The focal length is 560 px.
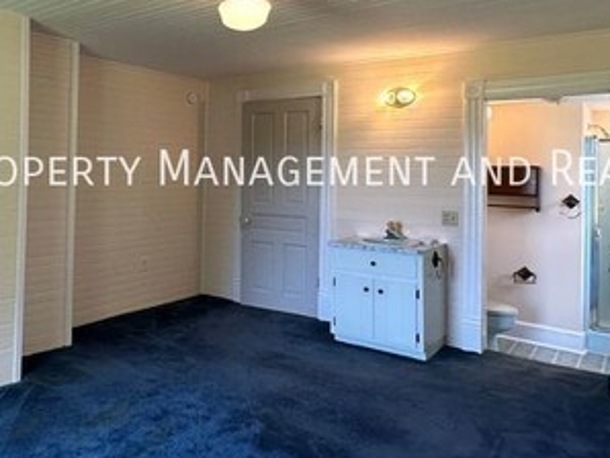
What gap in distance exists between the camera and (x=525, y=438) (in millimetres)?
3519

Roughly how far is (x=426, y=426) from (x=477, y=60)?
2790 mm

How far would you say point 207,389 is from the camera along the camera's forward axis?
3745mm

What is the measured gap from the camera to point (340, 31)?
159 inches

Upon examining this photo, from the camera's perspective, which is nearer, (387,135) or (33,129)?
(33,129)

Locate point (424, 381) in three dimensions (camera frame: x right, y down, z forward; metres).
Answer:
(0.74, 1.00, 4.25)

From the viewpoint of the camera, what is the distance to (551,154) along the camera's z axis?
6.31 metres

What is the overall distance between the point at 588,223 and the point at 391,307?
8.17 feet

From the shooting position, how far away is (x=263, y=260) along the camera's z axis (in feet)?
19.3

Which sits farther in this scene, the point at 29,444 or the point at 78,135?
the point at 78,135

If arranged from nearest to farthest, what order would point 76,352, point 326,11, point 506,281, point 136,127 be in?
point 326,11 < point 76,352 < point 136,127 < point 506,281

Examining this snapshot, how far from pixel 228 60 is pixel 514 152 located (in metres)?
3.22

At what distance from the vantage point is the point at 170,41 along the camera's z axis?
414 centimetres

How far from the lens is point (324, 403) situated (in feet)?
12.2

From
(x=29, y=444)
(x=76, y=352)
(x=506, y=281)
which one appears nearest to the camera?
(x=29, y=444)

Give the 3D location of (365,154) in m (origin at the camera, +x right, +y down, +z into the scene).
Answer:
(0.49, -0.70, 5.27)

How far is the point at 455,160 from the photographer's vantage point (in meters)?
4.91

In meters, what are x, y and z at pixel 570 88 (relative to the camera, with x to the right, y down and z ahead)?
(1.81, -1.04, 4.45)

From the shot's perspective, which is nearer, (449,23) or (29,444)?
(29,444)

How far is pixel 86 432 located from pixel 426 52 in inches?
149

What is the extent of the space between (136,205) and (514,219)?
392cm

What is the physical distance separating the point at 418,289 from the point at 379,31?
1.94 meters

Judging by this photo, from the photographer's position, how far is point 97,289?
493 centimetres
